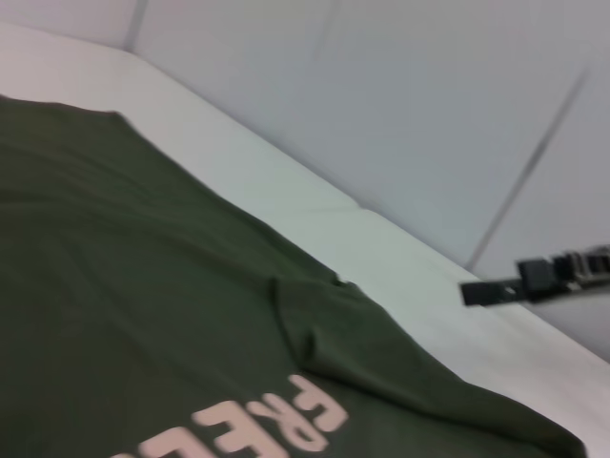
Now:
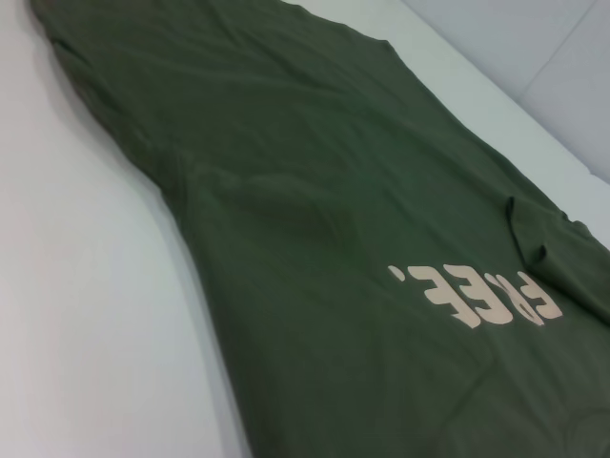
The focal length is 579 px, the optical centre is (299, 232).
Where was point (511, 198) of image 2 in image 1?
[273, 281]
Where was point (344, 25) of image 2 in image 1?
[57, 103]
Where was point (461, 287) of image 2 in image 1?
[219, 440]
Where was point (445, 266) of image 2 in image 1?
[197, 415]
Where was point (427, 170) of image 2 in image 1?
[171, 273]
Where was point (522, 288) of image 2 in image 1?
[297, 399]
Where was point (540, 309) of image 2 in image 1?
[321, 421]
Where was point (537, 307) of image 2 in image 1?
[316, 420]
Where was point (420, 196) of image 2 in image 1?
[162, 316]
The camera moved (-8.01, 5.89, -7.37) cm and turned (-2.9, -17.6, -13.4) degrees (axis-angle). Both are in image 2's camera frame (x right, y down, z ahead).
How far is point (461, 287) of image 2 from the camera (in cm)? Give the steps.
In image 1: (219, 440)
Lens distortion: small
Corrected for the turn = (219, 440) rotated by (2.9, 17.6, 13.4) degrees = (355, 403)
Disparity in y = 403 - 287 = 116 px
Pixels from centre = 403 - 232 = 171 px
Depth = (focal length · move down - pixels from centre · move ahead) / disparity = (579 · 5.89 - 171 · (-7.37)) / 116 = (3410.31 - (-1260.27)) / 116 = 4670.58 / 116 = 40.3 cm
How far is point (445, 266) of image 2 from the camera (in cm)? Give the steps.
In image 1: (197, 415)
Lens distortion: small
Corrected for the turn = (197, 415) rotated by (2.9, 17.6, 13.4) degrees = (340, 373)
Disparity in y = 373 - 266 = 107 px
Pixels from centre = 373 - 232 = 141 px
Depth = (focal length · move down - pixels from centre · move ahead) / disparity = (579 · 5.89 - 141 · (-7.37)) / 107 = (3410.31 - (-1039.17)) / 107 = 4449.48 / 107 = 41.6 cm
